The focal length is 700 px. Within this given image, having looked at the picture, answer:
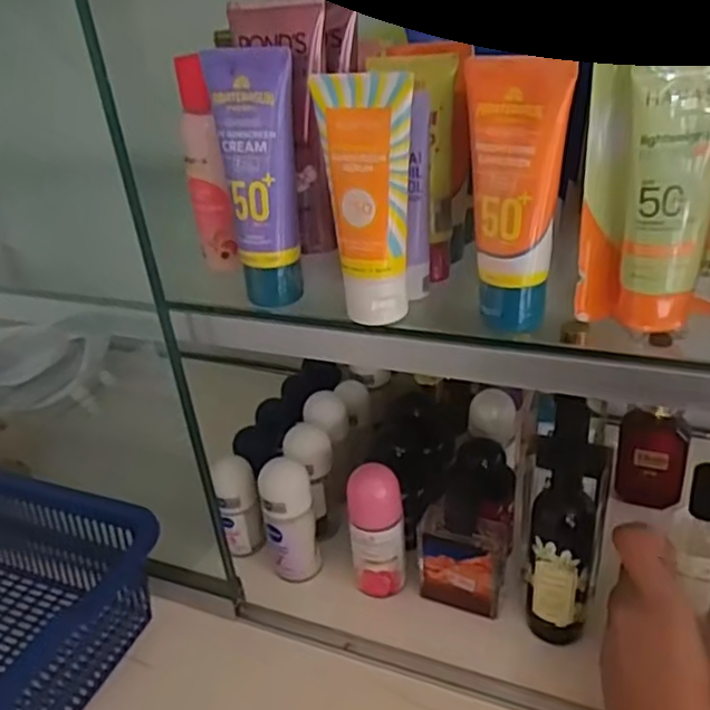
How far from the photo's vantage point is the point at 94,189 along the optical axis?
1.08 m

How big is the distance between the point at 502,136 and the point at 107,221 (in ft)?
3.04

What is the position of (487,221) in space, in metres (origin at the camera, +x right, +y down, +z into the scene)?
(0.063, -0.064, 0.338)

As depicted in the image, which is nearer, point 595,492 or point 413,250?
point 413,250

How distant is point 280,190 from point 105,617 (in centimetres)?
29.5

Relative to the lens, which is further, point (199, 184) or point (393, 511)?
point (393, 511)

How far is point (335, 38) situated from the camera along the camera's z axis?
15.49 inches

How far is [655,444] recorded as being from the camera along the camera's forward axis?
564 millimetres

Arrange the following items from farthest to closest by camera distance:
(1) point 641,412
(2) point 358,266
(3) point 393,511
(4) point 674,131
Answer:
(1) point 641,412 > (3) point 393,511 > (2) point 358,266 > (4) point 674,131

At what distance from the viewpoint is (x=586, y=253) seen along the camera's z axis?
33.5 centimetres

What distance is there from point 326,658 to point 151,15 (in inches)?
38.59

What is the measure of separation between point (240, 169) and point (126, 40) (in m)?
0.82

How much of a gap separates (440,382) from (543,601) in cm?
22.4

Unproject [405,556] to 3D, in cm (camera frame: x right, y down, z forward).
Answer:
(3.9, 15.6, 54.3)

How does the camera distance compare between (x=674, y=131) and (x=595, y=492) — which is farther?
(x=595, y=492)

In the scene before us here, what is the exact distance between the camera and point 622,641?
0.38 m

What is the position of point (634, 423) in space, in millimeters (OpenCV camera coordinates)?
(227, 56, 572)

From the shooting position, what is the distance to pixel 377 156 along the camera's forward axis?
34.1 cm

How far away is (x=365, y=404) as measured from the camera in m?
0.64

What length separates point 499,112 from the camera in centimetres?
31.9

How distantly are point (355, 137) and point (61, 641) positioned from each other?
33.6 centimetres

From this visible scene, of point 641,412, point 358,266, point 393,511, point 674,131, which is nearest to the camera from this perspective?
point 674,131

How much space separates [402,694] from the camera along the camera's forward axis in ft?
1.67
